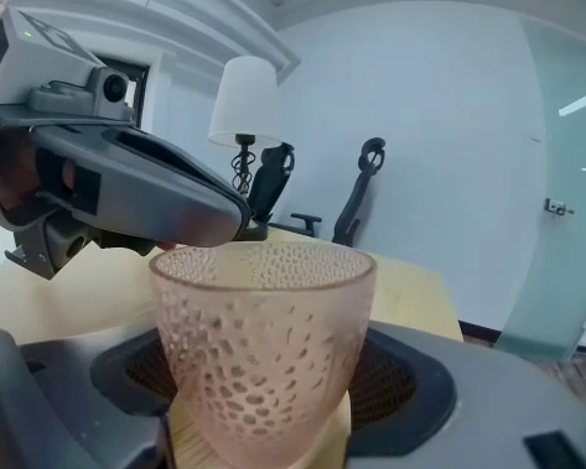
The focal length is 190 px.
The extra depth of the spot at 297,102 over the spot at 368,126 is 21 centimetres.
The extra depth of the spot at 361,92 over the spot at 388,286 is 88 centimetres.
The photo places the spot at 331,222 at a depth of 143 centimetres.
The estimated depth of the spot at 362,207 from the camera is 131 centimetres.
The estimated depth of the spot at 176,140 from the camera is 109 centimetres.
